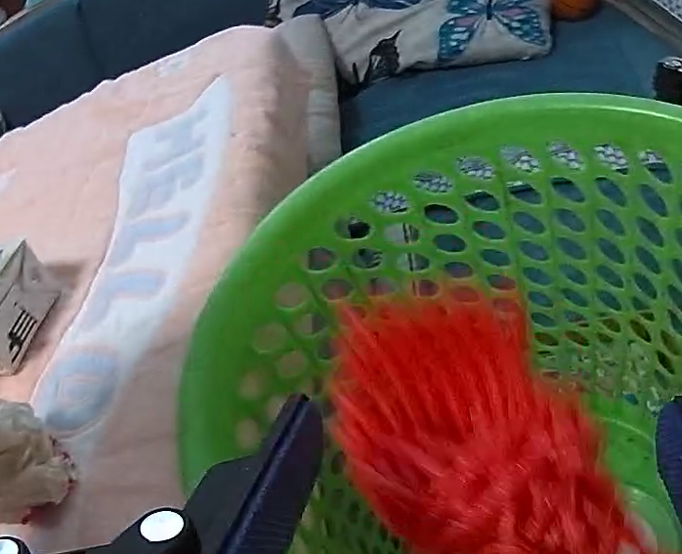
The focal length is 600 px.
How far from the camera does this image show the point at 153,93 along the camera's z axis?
52.1 cm

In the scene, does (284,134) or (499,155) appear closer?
(499,155)

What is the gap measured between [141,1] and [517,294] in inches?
47.37

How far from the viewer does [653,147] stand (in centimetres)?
25.1

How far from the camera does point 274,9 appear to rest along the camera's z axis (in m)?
1.145

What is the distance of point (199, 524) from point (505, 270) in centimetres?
28.1

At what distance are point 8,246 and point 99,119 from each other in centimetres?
25.3

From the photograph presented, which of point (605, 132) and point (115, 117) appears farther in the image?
point (115, 117)

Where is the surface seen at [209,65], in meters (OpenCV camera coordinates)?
(-0.126, -0.186, 0.515)

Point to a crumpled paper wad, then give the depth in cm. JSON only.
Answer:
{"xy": [6, 450], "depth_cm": 20.4}

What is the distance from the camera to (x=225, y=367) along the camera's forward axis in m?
0.235

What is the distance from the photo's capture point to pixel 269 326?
0.261 m

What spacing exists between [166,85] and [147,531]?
0.509 metres

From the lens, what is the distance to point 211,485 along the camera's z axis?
0.093m

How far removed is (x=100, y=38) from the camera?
4.098 ft

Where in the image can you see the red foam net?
(484, 450)

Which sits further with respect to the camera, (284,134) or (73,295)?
(284,134)

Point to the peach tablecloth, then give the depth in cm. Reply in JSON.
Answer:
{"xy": [142, 206], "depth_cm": 37.9}

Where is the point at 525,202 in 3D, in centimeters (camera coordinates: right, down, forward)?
(9.7, -4.0, 30.7)

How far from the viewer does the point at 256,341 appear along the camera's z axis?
25.3 cm
